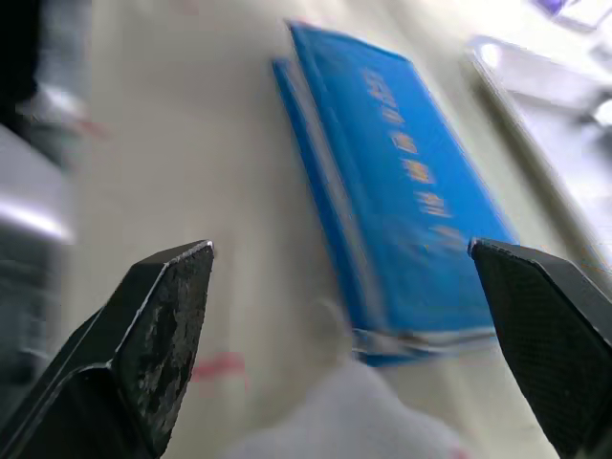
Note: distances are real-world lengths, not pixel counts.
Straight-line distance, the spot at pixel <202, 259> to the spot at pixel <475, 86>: 275 mm.
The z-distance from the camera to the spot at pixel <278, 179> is 158 mm.
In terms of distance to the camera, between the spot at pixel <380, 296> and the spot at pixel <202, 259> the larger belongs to the spot at pixel <380, 296>.
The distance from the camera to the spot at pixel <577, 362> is 62 mm.
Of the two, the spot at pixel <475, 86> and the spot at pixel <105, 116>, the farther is the spot at pixel <475, 86>.
